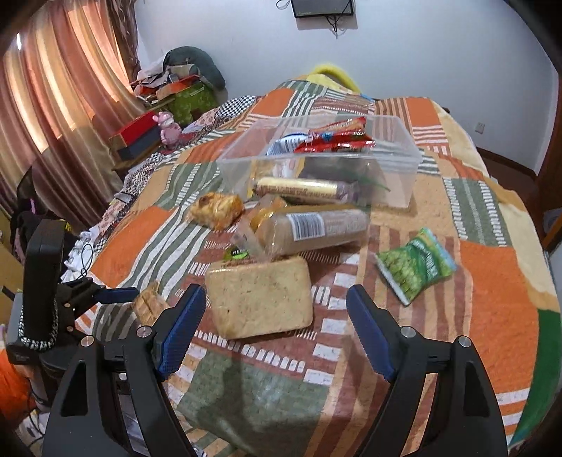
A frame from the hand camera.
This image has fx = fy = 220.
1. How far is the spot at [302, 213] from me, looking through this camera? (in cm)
17.0
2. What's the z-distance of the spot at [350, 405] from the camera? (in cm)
10.4
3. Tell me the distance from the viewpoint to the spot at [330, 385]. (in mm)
119
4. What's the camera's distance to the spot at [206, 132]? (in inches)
37.0
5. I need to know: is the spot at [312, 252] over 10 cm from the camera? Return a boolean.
True
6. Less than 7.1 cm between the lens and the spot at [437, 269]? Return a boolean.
False
